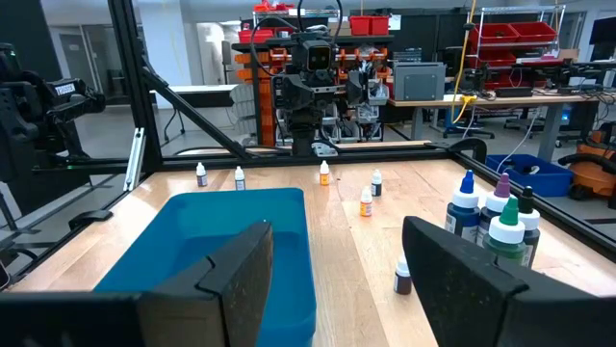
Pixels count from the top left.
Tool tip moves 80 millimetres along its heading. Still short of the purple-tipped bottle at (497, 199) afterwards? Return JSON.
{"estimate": true}

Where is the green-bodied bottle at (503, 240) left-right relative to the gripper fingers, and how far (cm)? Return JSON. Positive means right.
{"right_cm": 16.8}

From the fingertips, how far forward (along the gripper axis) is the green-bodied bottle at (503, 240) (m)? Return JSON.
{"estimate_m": 0.149}

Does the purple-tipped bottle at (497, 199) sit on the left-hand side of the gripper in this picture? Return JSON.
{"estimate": false}

